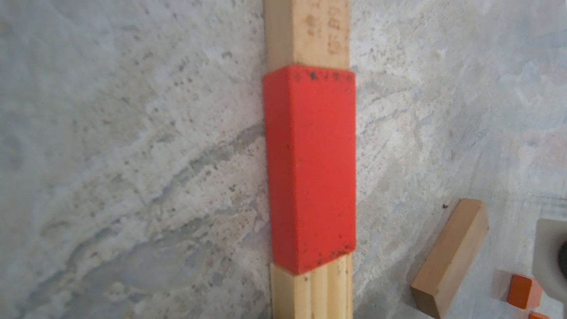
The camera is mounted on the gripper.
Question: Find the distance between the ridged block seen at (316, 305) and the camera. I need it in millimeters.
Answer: approx. 89 millimeters

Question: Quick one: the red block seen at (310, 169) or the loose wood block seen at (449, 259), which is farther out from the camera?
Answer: the loose wood block

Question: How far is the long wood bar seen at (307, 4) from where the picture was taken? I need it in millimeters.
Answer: approx. 73 millimeters

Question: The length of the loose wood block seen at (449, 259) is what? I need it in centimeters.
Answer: approx. 7.6 centimeters

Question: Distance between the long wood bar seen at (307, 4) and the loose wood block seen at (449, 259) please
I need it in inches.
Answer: approx. 5.9 inches

